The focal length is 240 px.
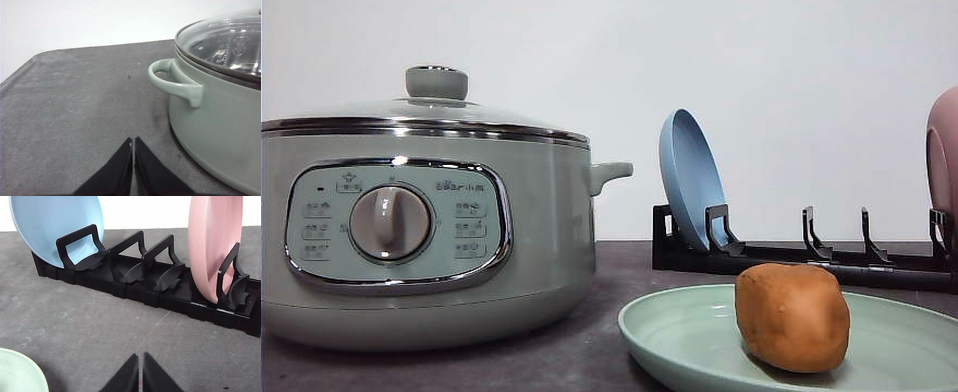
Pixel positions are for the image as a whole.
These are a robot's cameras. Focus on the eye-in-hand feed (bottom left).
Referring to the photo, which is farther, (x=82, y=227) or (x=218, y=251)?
(x=82, y=227)

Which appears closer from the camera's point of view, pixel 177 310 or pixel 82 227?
pixel 177 310

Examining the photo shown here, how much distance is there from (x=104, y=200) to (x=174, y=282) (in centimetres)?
39.5

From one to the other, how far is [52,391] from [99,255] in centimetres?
31.0

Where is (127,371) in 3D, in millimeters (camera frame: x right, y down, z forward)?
(-1, 33, 102)

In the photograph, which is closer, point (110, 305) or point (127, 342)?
point (127, 342)

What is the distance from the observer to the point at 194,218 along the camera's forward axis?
24.7 cm

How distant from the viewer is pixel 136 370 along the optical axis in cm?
10.3

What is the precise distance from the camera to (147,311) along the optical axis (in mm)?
360

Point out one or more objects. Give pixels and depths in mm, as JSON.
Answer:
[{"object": "pink plate", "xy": [216, 233], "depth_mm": 361}]

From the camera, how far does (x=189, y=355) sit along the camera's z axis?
0.923 feet

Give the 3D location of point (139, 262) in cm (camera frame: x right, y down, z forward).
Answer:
(1.7, -6.4, 48.7)

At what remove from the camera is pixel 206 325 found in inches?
12.75

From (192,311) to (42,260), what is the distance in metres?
0.262

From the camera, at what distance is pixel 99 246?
0.510 m

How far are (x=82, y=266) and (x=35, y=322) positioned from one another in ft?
0.495

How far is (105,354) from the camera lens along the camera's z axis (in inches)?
11.50

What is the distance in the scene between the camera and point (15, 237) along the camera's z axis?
28.07 inches
